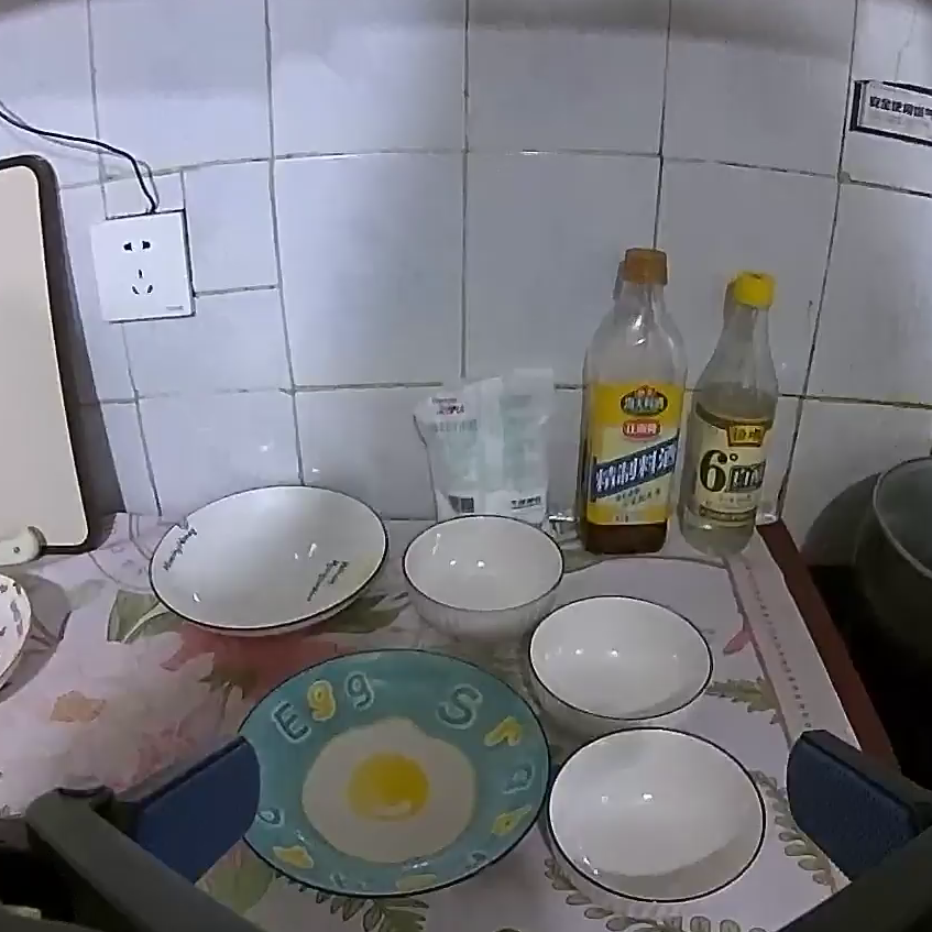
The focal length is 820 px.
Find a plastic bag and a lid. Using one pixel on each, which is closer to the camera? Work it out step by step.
Plastic bag: at (485, 432), depth ~ 68.8 cm
Lid: at (754, 288), depth ~ 61.3 cm
Compare the depths: 61.3 < 68.8
Closer: lid
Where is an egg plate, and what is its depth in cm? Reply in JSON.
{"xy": [406, 769], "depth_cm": 51.8}
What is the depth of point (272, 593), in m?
0.667
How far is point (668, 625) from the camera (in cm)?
56.5
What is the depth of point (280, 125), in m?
0.556
